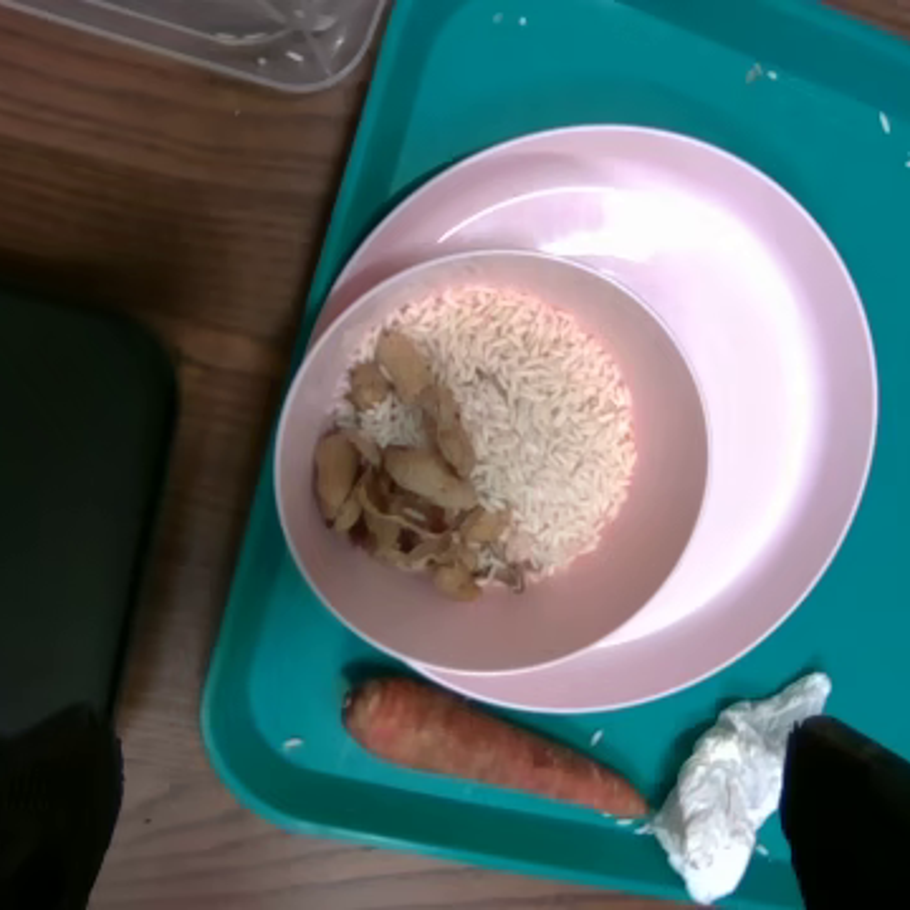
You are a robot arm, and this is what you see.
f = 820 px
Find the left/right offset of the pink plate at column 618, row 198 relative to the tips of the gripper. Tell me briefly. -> 51 mm to the right, more or less.
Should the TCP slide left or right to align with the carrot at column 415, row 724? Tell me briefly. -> Pretty sure it's left.
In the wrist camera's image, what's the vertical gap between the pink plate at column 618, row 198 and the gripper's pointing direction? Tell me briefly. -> Estimate: 33 mm up.
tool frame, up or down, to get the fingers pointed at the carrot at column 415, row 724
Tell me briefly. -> The gripper should go down.
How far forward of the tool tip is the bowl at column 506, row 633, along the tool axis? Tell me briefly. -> Estimated 131 mm.
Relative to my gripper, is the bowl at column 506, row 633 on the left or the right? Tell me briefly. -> Right!
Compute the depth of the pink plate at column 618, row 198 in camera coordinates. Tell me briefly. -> About 253 mm from the camera.
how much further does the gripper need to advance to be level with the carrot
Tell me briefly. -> About 130 mm.
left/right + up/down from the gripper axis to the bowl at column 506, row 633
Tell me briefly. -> You'd move 16 mm to the right and 86 mm down.
